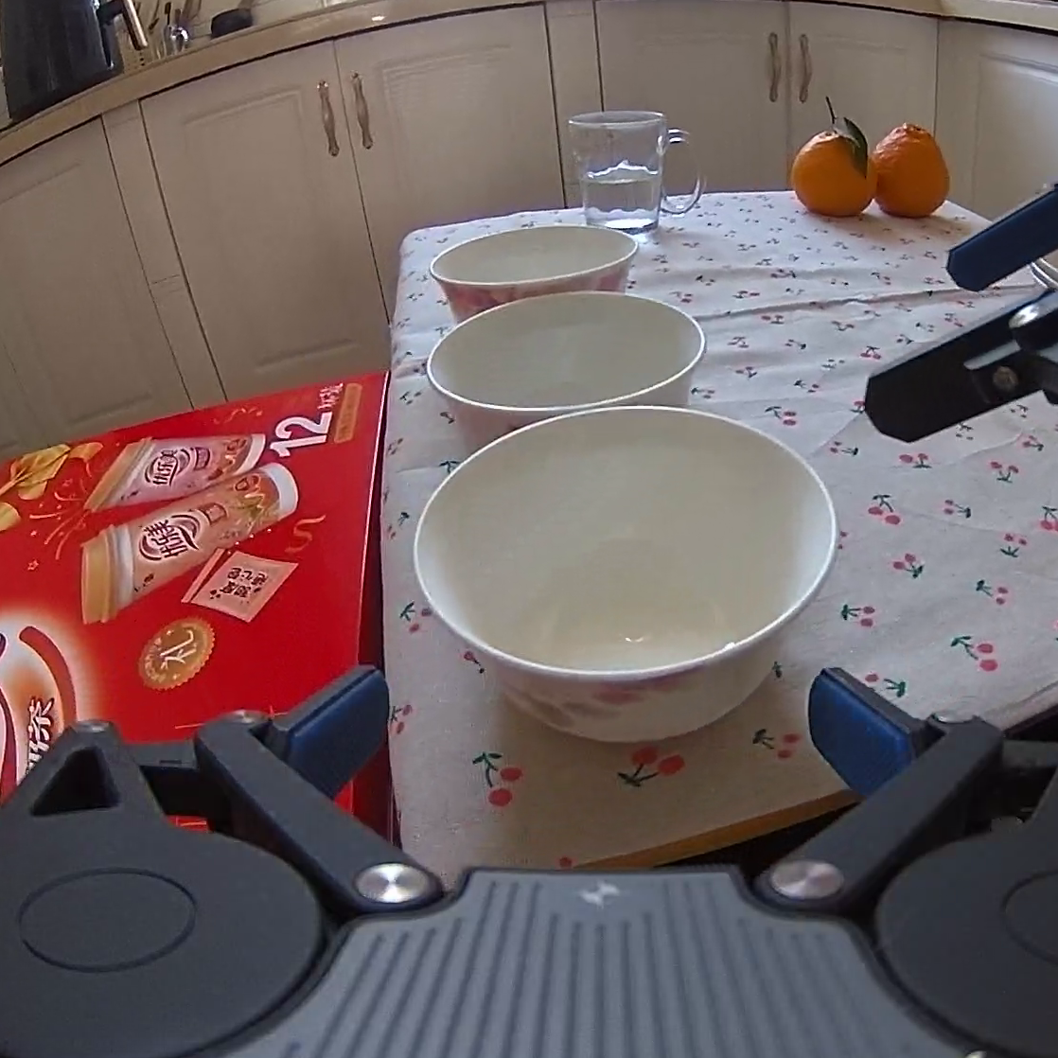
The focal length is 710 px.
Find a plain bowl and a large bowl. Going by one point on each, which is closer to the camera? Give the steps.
Plain bowl: pixel (537, 259), depth ~ 40.2 cm
Large bowl: pixel (515, 366), depth ~ 30.6 cm
Comparison: 30.6 < 40.2
Closer to the camera: large bowl
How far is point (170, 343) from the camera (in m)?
1.193
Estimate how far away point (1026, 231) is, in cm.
18.4
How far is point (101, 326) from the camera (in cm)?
111.9
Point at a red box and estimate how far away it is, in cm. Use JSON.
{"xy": [163, 575], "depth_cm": 30.0}
